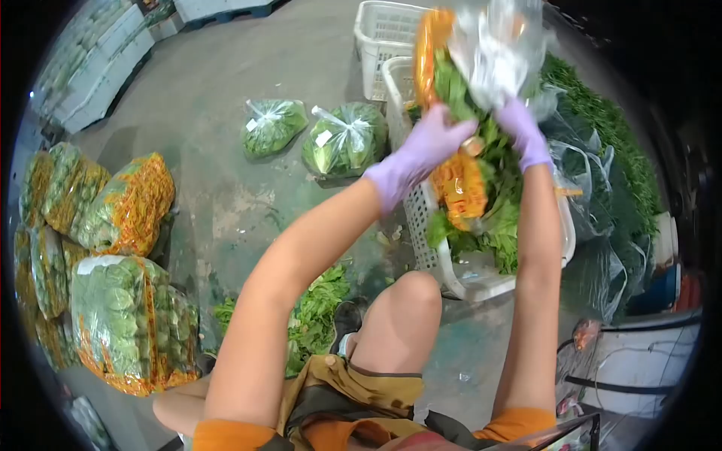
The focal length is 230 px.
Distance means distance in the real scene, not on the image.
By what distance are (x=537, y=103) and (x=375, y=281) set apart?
720 millimetres

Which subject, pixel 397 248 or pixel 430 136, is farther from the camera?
pixel 397 248

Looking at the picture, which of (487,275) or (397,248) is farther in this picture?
(397,248)

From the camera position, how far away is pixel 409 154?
0.763 feet

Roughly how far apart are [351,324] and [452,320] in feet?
1.228

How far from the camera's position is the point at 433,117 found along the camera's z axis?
0.833ft

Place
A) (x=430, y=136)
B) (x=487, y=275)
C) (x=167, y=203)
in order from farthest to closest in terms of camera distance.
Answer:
(x=167, y=203)
(x=487, y=275)
(x=430, y=136)

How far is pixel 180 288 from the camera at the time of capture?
0.733 metres

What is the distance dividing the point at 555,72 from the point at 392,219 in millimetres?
1153

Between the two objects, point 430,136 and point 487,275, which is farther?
point 487,275

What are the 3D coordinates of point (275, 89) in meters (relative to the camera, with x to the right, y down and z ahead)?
(-0.435, -0.657, 0.959)

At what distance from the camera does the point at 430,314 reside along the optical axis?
0.371 m

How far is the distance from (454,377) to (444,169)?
2.669 ft

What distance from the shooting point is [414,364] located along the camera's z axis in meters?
0.358

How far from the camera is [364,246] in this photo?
82.1cm

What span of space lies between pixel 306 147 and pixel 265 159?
19.7 cm

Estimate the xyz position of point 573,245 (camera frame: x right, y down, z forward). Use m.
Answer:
(0.640, 0.075, 0.476)

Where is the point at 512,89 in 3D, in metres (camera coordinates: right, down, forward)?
(0.274, -0.240, 0.301)

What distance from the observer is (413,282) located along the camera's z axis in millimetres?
392

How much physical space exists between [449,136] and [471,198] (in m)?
0.174

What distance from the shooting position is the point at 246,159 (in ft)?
2.849

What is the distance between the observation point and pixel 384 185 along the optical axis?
0.765 feet

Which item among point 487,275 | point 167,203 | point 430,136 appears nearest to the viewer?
point 430,136
